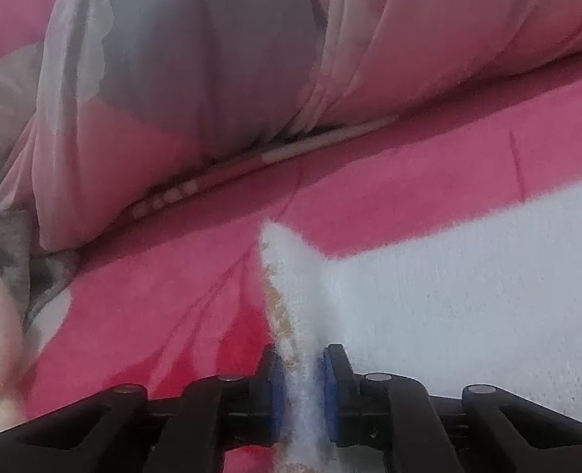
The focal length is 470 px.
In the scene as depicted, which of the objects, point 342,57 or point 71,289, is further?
point 71,289

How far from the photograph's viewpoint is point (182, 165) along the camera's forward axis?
262mm

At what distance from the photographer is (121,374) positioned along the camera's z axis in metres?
0.198

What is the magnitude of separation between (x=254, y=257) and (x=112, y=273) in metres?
0.103

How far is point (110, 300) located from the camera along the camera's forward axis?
25.0cm

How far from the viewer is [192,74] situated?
214mm

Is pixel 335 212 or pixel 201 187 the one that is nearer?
pixel 335 212

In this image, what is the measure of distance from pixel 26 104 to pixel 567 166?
0.292 m

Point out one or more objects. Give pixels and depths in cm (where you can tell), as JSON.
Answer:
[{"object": "white knit sweater", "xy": [522, 286]}, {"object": "hot-pink floral blanket", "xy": [189, 286], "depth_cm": 23.0}]

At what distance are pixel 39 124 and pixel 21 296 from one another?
0.098 metres

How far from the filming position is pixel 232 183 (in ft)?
0.962

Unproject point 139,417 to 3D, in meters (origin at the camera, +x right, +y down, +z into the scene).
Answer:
(-0.030, 0.036, 0.085)

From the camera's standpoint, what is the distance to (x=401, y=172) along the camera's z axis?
0.758 feet

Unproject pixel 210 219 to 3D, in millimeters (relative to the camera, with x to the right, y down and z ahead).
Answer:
(-47, -10, 272)

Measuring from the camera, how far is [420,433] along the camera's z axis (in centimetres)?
7.6

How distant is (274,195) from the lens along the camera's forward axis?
263 mm

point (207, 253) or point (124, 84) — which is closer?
point (124, 84)

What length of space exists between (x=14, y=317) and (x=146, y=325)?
0.071 metres
